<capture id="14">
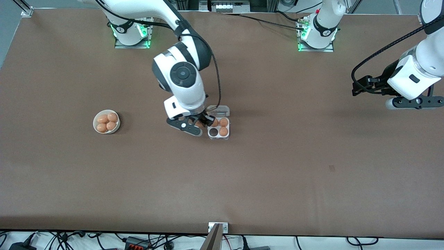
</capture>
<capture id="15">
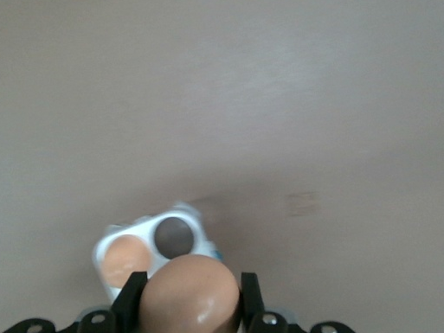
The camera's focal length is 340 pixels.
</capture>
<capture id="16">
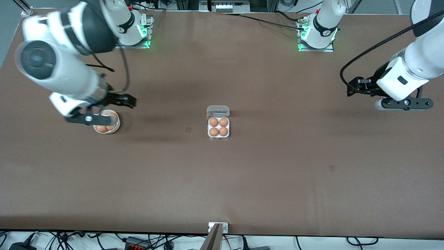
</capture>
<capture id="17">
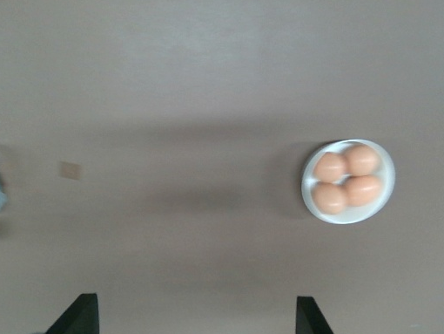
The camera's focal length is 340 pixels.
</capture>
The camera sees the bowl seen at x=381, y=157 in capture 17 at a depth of 45.9 centimetres.
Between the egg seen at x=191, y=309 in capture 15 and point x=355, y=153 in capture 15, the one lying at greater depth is point x=355, y=153 in capture 15.
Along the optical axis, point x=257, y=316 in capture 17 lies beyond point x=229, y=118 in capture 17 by 8.4 centimetres.
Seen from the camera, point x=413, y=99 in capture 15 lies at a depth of 32.0 centimetres.
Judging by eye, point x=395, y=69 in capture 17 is 46.2 centimetres from the camera.
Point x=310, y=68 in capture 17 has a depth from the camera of 45.6 centimetres.
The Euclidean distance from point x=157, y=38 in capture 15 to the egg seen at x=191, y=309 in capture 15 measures 26.3 centimetres.
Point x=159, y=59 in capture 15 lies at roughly 32.1 centimetres from the camera.
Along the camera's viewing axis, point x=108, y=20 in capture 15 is 31.8 centimetres out.
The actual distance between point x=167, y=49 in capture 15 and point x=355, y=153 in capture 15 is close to 20.7 centimetres.
